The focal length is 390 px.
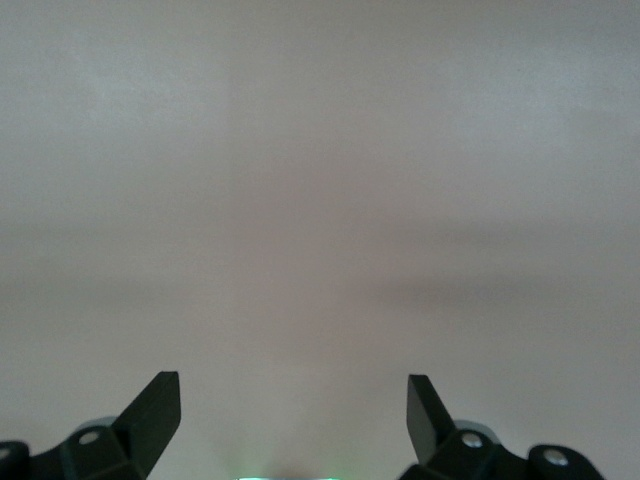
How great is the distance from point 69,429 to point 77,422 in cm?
2.0

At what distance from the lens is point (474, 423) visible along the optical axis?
651 mm

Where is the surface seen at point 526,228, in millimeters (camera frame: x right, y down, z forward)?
(301, -19, 569)

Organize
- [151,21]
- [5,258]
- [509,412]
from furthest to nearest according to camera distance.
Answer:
[509,412]
[5,258]
[151,21]

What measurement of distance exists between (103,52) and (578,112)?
640mm

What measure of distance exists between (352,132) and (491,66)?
0.203 meters

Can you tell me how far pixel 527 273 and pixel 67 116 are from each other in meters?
0.693

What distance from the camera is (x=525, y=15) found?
0.497 m

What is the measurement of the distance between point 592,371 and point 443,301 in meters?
0.290

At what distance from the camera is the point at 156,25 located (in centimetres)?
48.8

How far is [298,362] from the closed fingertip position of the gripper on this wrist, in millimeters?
471

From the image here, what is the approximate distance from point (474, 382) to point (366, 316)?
0.219 metres

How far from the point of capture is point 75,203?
0.542m

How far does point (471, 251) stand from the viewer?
57.6 centimetres

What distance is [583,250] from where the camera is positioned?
22.83 inches

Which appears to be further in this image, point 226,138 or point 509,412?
point 509,412

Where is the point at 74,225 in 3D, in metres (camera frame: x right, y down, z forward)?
(-0.355, -0.023, 0.550)

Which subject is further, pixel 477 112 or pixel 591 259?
pixel 591 259

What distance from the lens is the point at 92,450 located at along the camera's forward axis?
0.328 ft

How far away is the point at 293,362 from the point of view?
0.614 meters

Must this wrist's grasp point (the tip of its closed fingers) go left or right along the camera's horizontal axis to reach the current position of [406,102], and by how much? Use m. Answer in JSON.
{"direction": "right", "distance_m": 0.124}

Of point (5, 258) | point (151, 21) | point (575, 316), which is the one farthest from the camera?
point (575, 316)

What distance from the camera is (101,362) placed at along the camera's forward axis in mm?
605

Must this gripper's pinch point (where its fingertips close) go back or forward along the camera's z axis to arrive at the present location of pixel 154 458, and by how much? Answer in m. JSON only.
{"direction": "back", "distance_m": 0.038}

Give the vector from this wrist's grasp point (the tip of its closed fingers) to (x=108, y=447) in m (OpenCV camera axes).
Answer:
(-0.047, -0.004, -0.061)

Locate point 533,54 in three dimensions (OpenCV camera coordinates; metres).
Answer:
(0.280, -0.249, 0.509)

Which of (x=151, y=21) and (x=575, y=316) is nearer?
(x=151, y=21)
